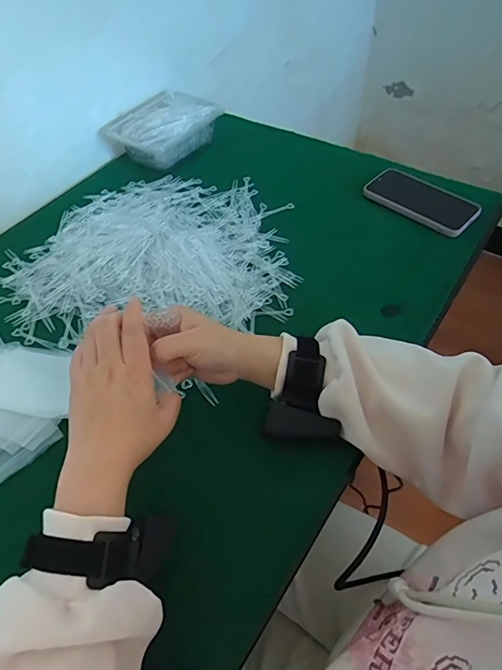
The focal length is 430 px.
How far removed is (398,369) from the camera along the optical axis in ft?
1.313

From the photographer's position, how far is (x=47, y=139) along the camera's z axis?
682 millimetres

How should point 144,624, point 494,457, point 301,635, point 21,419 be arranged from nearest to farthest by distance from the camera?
point 144,624
point 494,457
point 21,419
point 301,635

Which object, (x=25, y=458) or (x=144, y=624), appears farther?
(x=25, y=458)

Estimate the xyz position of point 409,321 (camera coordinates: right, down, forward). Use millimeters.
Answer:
(255, -21, 698)

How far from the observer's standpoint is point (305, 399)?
1.350 feet

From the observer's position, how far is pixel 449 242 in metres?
0.601

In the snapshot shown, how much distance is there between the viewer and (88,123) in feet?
2.379

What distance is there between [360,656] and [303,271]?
1.762 ft

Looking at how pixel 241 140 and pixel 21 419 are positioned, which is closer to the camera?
pixel 21 419

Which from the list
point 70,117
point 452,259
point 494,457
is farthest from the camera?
point 70,117

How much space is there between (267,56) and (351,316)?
98.6 cm

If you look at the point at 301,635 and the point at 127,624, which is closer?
the point at 127,624

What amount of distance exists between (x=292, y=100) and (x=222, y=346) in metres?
1.301

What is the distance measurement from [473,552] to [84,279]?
0.512 m

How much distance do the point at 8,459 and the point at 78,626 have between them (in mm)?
221

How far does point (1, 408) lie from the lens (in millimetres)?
453

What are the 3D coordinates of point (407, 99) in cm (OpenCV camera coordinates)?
(51.8, -78.0, 143.6)

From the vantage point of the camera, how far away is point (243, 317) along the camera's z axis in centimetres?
52.1

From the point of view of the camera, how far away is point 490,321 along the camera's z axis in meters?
1.414

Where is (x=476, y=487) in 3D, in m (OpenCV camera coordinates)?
(0.187, 0.127, 0.359)

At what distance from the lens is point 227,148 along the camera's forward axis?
0.748 metres
